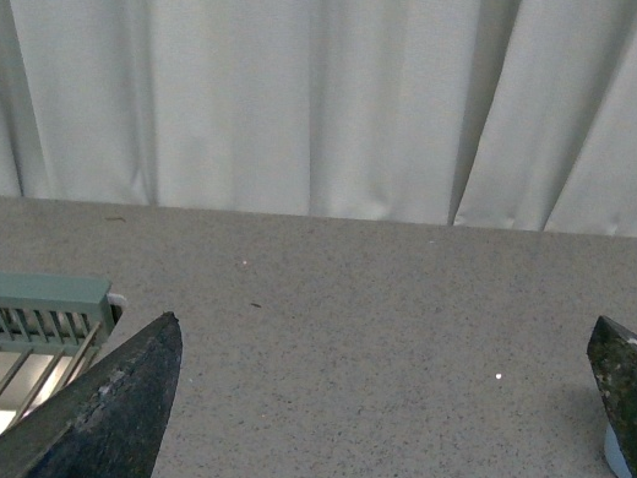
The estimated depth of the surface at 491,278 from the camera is 56.2 centimeters.
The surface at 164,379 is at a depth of 9.1 centimeters.
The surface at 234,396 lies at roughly 41.4 centimeters from the camera.
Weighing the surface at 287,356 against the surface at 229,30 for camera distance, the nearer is the surface at 287,356.
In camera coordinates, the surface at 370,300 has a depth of 52.3 centimeters.
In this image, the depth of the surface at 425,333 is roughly 48.4 centimeters.
